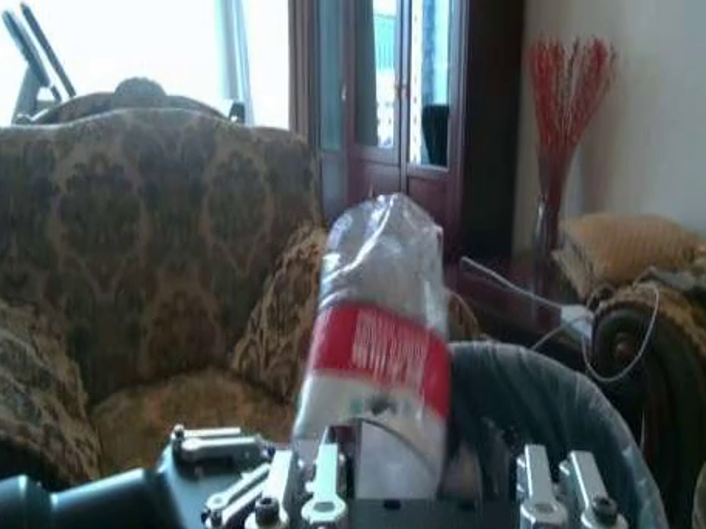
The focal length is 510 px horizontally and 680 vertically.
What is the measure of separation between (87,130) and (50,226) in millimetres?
214

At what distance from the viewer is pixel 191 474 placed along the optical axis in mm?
276

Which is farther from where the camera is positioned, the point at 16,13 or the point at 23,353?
the point at 16,13

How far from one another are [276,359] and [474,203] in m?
1.486

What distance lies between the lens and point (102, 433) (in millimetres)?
1212

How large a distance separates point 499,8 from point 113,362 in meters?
2.041

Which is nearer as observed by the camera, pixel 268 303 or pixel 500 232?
pixel 268 303

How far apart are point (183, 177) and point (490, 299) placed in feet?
3.604

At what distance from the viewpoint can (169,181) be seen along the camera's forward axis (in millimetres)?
1465

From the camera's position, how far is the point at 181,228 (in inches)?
58.10

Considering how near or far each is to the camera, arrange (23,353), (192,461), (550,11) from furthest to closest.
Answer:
(550,11) > (23,353) > (192,461)

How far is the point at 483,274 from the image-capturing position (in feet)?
6.887

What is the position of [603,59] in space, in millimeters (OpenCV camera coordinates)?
(1107, -682, 2153)

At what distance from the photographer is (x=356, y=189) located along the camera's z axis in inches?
125.05

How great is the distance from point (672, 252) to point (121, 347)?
1.732 meters

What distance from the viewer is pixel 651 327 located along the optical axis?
1195 mm

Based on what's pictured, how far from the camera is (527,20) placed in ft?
8.287

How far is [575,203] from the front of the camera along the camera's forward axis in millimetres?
2352

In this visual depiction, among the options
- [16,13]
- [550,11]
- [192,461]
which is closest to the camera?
[192,461]

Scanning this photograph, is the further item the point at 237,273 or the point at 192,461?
the point at 237,273

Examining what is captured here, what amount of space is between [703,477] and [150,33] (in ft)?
11.070

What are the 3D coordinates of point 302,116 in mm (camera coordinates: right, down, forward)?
(-359, -810, 3733)

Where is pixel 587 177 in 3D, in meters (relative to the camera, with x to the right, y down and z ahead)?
(1.107, -0.310, 2.296)
